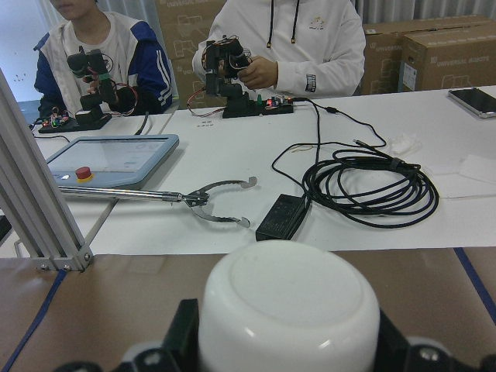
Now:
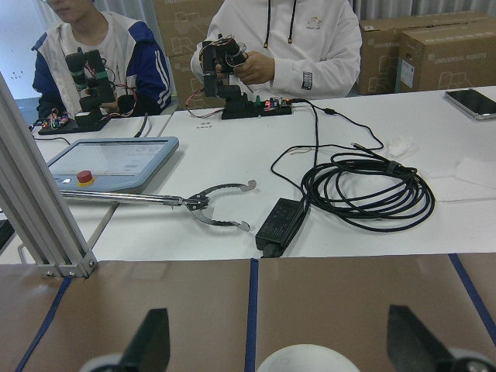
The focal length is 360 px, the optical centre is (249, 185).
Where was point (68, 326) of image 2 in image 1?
[62, 319]
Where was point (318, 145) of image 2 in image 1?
[320, 142]
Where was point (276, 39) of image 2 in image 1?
[279, 38]
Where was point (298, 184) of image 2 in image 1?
[300, 181]
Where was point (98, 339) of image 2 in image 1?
[92, 332]
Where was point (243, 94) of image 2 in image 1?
[245, 93]
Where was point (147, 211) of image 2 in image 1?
[146, 208]
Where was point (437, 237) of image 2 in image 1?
[441, 233]
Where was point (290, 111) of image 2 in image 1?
[291, 110]
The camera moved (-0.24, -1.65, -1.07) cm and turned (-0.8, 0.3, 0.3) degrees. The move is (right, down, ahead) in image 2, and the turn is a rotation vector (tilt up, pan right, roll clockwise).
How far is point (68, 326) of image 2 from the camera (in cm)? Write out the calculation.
Same point in image 1: (62, 319)
Lens distortion: small
Without the rotation = (62, 319) rotated by (0.8, -0.3, -0.3) degrees = (61, 315)
Disparity in y = 315 − 326 = -11 px
Pixels from centre = 315 − 185 = 130 px
Depth = (focal length × move down − pixels from centre × move ahead) ÷ disparity = (360 × (-1.65) − 130 × (-1.07)) ÷ (-11) = (-594 − (-139.1)) ÷ (-11) = -454.9 ÷ (-11) = 41.4 cm
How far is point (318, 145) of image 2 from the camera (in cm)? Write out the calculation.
Same point in image 1: (320, 142)
Lens distortion: small
Without the rotation = (320, 142) rotated by (0.8, -0.3, -0.3) degrees = (318, 137)
Disparity in y = 137 − 145 = -8 px, too small to triangulate
Depth ≈ 83.4 cm
